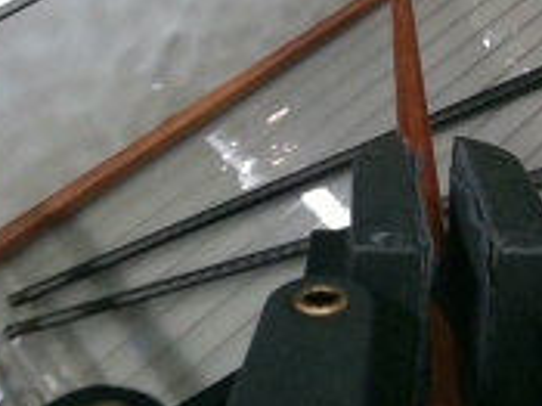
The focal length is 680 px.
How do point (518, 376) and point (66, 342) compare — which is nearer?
point (518, 376)

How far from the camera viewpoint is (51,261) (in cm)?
23.0

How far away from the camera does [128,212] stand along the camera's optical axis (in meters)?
0.234

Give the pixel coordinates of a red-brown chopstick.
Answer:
(404, 35)

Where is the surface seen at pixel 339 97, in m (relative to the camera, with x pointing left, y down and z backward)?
(-0.026, -0.039, -0.246)

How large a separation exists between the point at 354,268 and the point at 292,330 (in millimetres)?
12

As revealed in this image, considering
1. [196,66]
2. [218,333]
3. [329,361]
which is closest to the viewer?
[329,361]

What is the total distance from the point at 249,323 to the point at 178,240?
0.038 m

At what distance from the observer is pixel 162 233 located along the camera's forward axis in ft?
0.737

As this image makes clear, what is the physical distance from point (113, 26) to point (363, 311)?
164 millimetres

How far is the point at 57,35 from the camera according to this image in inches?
7.80

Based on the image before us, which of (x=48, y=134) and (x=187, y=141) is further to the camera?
(x=187, y=141)

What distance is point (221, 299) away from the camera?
8.38 inches

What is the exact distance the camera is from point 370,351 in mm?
63

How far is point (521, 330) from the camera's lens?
2.87 inches

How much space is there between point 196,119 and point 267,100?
2.7cm

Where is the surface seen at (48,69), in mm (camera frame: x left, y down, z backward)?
(64, -39, -204)

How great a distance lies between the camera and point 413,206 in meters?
0.083
